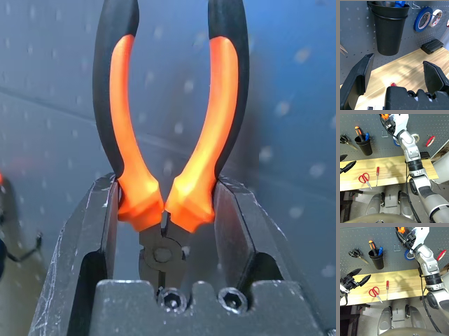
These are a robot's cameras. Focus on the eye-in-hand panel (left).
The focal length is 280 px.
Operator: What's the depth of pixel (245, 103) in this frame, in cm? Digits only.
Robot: 9.7
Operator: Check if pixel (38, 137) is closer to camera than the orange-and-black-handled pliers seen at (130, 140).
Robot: No.
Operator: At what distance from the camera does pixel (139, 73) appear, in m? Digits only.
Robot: 0.169
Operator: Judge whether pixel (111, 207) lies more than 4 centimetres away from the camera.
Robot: Yes.
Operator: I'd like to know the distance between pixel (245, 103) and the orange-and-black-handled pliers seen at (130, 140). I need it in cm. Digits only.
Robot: 4.1
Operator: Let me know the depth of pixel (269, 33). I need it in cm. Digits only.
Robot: 14.0
